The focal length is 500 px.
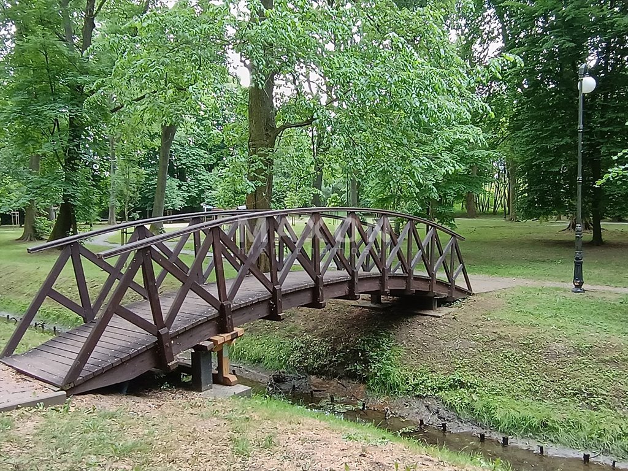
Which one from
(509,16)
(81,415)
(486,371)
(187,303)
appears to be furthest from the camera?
(509,16)

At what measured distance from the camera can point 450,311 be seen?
964 cm

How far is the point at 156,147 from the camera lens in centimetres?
2055

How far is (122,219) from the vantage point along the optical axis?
38531 millimetres

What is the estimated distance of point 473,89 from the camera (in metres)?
15.9

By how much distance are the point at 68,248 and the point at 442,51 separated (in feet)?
25.4

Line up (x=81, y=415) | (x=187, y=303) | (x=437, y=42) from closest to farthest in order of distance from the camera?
1. (x=81, y=415)
2. (x=187, y=303)
3. (x=437, y=42)

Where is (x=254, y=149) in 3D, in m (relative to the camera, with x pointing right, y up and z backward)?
(-1.27, 1.82, -10.58)

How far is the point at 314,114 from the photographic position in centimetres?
952

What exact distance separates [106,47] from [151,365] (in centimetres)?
855

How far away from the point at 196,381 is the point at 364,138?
6.29 m

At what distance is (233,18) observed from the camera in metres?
8.45

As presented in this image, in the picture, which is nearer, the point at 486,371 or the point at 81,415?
the point at 81,415

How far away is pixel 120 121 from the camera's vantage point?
12539 millimetres

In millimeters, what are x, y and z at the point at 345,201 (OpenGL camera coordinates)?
(1461, 1574, -22969)

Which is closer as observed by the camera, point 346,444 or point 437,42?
point 346,444

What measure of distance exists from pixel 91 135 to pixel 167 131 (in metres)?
2.96

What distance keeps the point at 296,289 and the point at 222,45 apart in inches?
192

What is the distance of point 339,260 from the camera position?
7.83 meters

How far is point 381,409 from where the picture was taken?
7.52 meters

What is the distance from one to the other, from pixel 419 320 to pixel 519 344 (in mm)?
2006

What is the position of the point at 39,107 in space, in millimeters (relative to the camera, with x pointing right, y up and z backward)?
(-8354, 3892, -15117)
